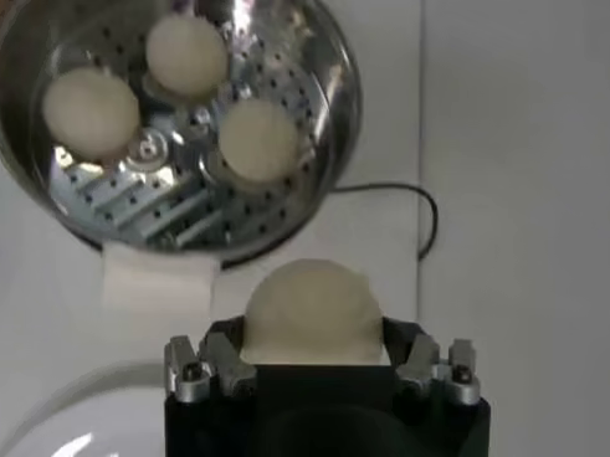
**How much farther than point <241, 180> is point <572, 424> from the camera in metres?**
0.158

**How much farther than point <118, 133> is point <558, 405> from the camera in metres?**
0.202

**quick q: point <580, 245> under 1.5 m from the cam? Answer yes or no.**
yes

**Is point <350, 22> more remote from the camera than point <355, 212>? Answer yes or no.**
yes

